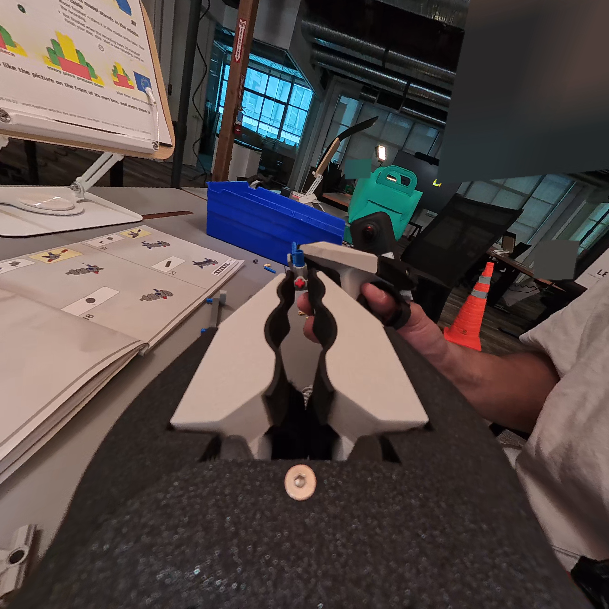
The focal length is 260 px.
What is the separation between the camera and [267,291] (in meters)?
0.116

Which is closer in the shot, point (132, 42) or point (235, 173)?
point (132, 42)

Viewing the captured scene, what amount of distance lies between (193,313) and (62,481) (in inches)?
7.35

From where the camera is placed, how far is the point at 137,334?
0.812 feet

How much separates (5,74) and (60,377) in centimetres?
33.3

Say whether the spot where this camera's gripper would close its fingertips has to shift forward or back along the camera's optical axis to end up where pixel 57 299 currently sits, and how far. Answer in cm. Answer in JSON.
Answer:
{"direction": "forward", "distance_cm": 9.7}

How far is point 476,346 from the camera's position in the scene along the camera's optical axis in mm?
2164

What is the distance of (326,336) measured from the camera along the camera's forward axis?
102 millimetres

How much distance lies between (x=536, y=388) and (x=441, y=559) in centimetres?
36.3

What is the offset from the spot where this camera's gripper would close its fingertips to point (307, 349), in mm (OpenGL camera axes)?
(3, -71, -172)

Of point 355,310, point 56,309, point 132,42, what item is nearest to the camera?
point 355,310

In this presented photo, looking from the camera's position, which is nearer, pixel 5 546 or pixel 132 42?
pixel 5 546

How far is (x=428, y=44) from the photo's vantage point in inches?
150.42

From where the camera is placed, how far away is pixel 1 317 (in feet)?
0.682

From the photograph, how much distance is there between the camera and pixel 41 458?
0.497ft

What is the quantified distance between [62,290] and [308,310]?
25.8 cm

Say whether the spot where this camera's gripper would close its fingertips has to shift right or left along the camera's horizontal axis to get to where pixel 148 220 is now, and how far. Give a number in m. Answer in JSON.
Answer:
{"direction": "left", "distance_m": 0.306}

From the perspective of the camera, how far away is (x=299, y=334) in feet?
1.137

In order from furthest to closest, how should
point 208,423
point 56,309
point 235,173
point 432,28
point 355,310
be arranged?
1. point 235,173
2. point 432,28
3. point 56,309
4. point 355,310
5. point 208,423

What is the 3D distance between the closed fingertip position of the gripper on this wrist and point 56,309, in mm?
240

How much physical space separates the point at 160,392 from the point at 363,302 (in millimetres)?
144

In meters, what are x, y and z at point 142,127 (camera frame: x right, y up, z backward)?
(-0.261, 0.287, -0.413)

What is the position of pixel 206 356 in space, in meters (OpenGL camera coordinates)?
(-0.032, -0.017, -0.083)

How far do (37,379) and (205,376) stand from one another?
179 mm

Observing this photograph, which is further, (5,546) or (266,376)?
(5,546)

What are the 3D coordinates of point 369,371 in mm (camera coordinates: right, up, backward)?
(20, -21, -78)

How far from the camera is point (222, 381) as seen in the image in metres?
0.075
